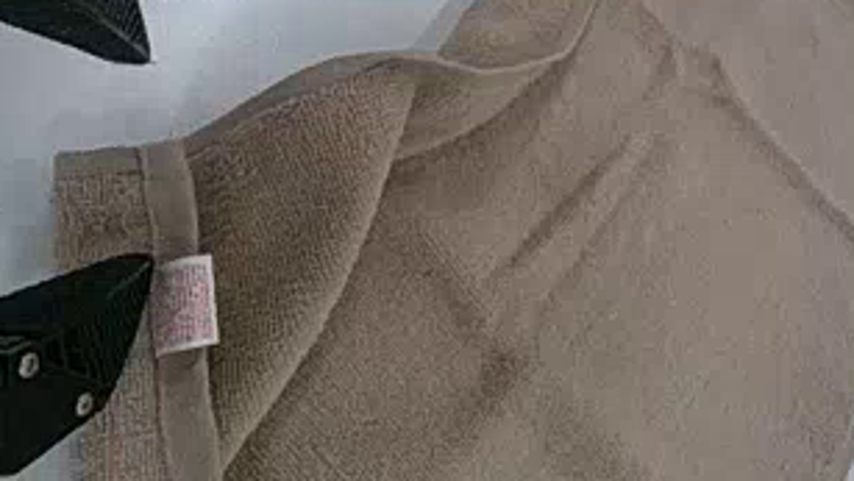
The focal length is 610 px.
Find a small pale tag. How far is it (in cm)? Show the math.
Pixel: (184, 323)
Endpoints: (179, 260), (186, 349)
Apparent size = √((186 - 179)² + (349 - 260)²) = 89 px
Physical size ≈ 2.7 cm
Distance = focal length × physical size / apparent size = 610 × 2.7 / 89 = 18.5 cm
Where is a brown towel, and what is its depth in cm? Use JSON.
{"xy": [560, 232], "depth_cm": 26.6}
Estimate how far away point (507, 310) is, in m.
0.245
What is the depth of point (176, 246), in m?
0.200
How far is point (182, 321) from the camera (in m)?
0.187
